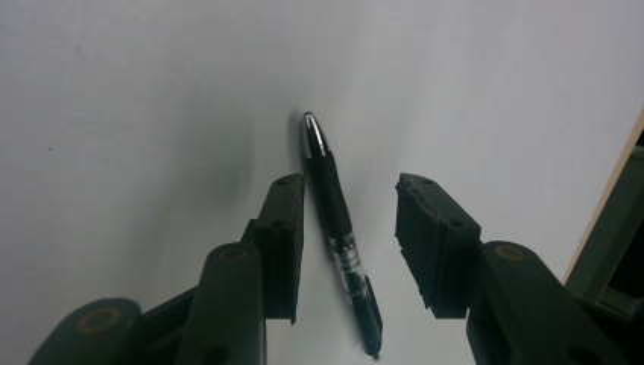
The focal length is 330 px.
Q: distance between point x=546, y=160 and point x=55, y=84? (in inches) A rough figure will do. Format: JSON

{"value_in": 10}

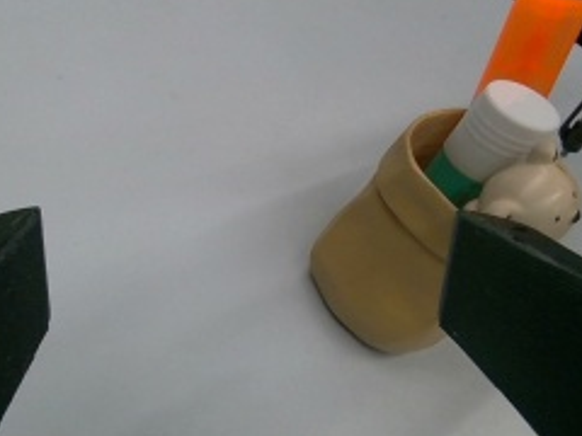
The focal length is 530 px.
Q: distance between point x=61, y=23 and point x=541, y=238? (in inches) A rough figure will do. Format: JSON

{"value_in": 12}

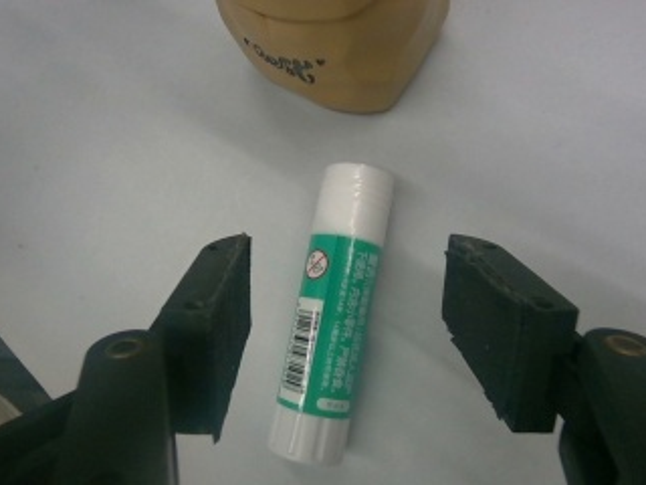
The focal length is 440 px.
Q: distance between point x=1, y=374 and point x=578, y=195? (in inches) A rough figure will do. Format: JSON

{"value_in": 11}

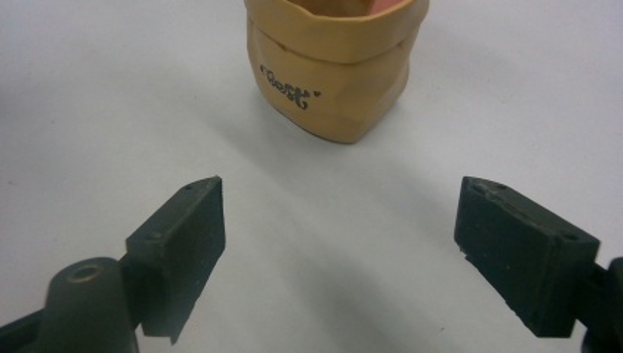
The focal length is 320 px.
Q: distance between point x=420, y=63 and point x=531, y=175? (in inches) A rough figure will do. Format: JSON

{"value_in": 4}

